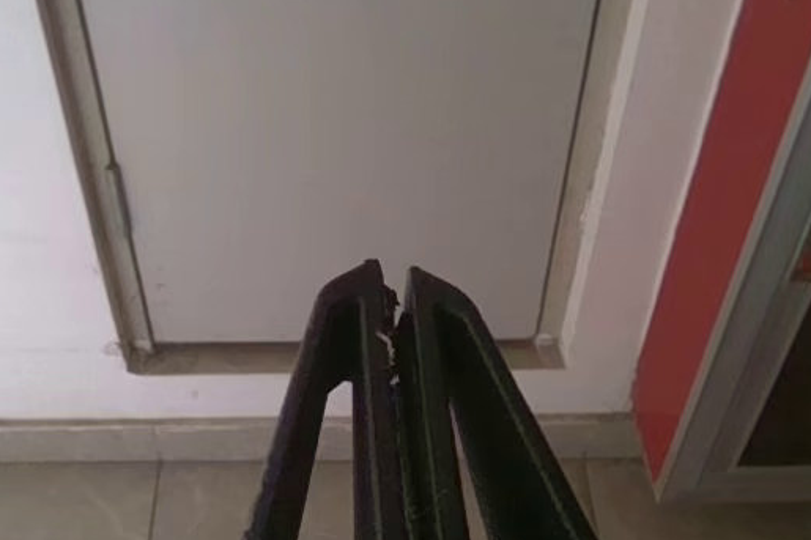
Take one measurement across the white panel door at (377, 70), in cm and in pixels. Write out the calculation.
Real size: about 53.4 cm
Opposite edges: (59, 70), (583, 70)
Size in pixels = 583 - 59 = 524 px
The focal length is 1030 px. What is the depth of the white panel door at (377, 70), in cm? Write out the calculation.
Distance = focal length * real size / size in pixels = 1030 * 53.4 / 524 = 105.0 cm
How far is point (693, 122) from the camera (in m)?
1.045
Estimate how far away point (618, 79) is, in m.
1.037
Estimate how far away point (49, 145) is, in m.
1.091
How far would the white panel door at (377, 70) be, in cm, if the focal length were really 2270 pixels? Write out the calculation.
Distance = focal length * real size / size in pixels = 2270 * 53.4 / 524 = 231.3 cm
